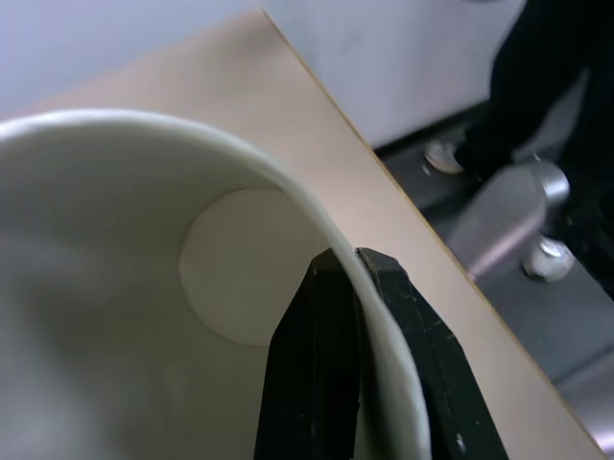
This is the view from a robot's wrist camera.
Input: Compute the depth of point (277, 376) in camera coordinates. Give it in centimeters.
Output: 6.0
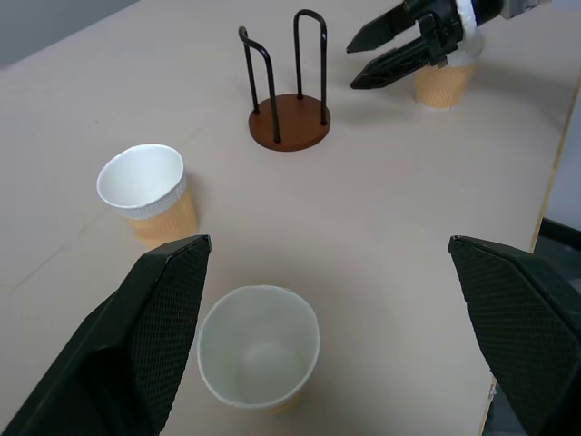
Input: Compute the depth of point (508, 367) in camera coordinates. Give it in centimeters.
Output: 7.6
